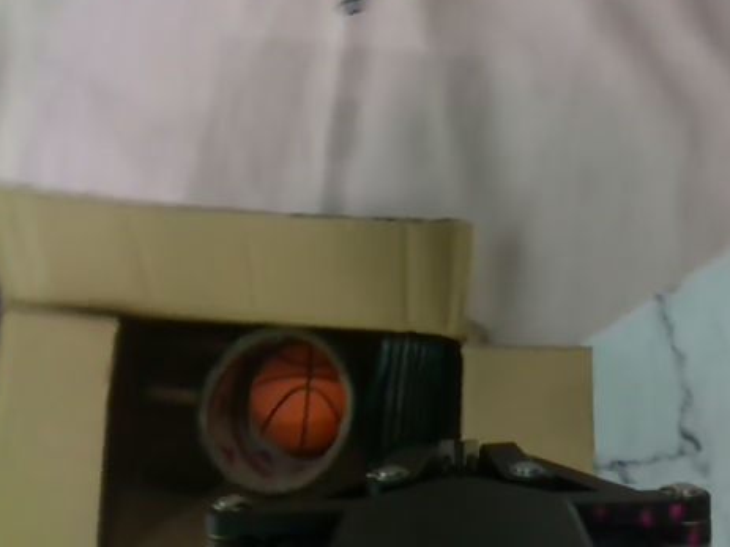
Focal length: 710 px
- Which horizontal direction does the small orange basketball take toward the box located at (x=111, y=268) in this image, right or left?
- left
- which way does the box located at (x=111, y=268) move in the image to get to the small orange basketball, up or down?
- down
- Is a gripper opening of 8.7 cm wide enough to fit around the small orange basketball? True or false?
- true
